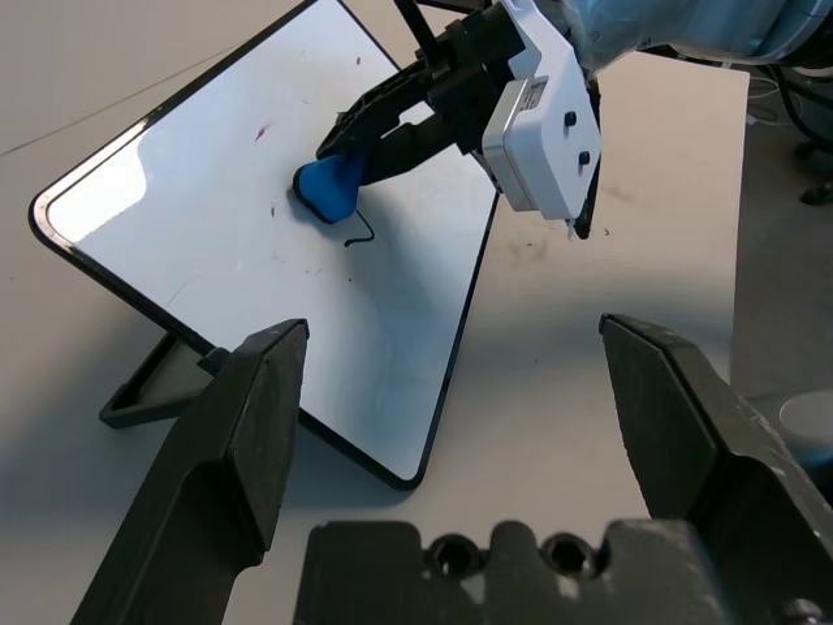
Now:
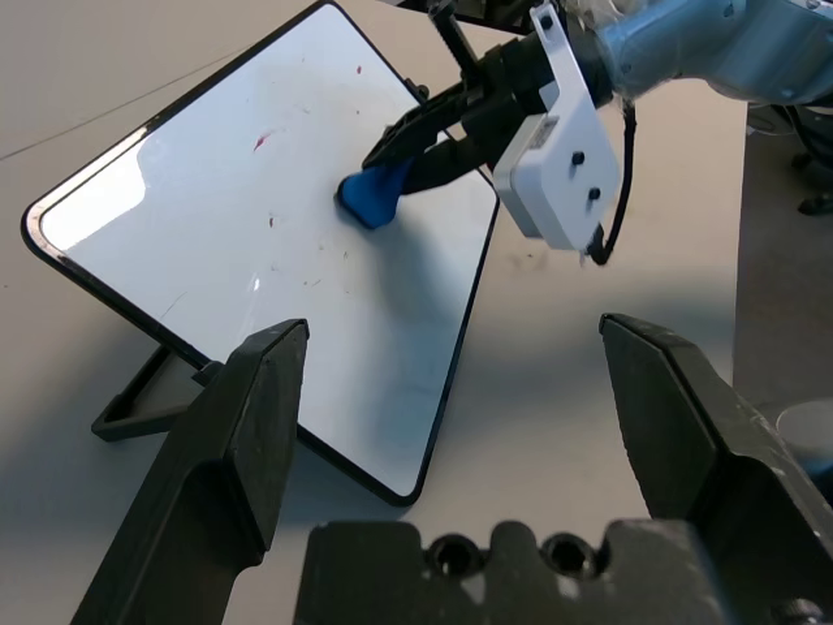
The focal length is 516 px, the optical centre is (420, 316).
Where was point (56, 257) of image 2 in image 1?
[64, 246]
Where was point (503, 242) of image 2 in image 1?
[502, 232]
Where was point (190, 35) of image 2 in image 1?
[190, 28]
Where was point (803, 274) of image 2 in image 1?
[805, 264]
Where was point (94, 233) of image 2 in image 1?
[98, 224]
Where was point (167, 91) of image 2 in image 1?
[167, 85]
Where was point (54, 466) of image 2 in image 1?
[62, 454]
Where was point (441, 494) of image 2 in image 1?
[442, 479]
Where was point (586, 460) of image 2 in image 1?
[584, 446]
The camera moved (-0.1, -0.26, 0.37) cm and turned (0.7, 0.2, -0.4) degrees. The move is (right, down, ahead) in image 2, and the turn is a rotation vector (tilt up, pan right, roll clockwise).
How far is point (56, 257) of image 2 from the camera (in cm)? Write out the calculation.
Match in image 1: (64, 246)
Lens distortion: small
Corrected for the turn = (64, 246) rotated by (-0.7, -0.2, 0.4) degrees = (62, 250)
Parallax in y = 250 - 257 = -7 px, too small to triangulate
Depth by eye ≈ 18.8 cm
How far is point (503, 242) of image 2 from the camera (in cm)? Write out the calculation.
Match in image 1: (502, 232)
Lens distortion: small
Corrected for the turn = (502, 232) rotated by (-0.7, -0.2, 0.4) degrees = (501, 239)
Parallax in y = 239 - 242 = -3 px, too small to triangulate
Depth by eye ≈ 41.9 cm
